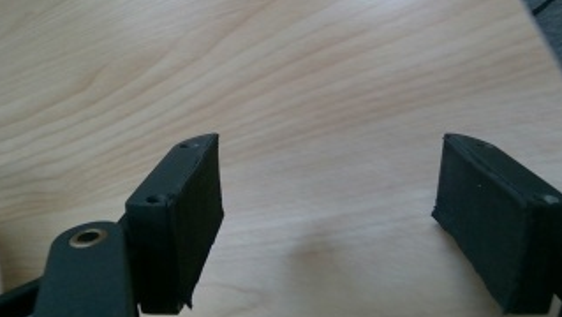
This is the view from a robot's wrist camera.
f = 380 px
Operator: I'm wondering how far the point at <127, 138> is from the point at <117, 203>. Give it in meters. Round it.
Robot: Straight line: 0.03 m.
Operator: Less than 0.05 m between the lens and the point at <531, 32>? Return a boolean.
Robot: False
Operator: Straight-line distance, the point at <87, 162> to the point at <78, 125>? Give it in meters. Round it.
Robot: Around 0.03 m.
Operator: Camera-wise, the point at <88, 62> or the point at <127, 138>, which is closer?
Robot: The point at <127, 138> is the nearer one.
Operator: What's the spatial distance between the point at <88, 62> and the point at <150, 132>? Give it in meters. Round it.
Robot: Approximately 0.09 m.
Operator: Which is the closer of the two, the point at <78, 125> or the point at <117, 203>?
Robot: It looks like the point at <117, 203> is nearer.
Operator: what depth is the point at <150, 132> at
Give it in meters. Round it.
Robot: Its depth is about 0.18 m.
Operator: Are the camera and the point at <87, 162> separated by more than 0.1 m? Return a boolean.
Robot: True
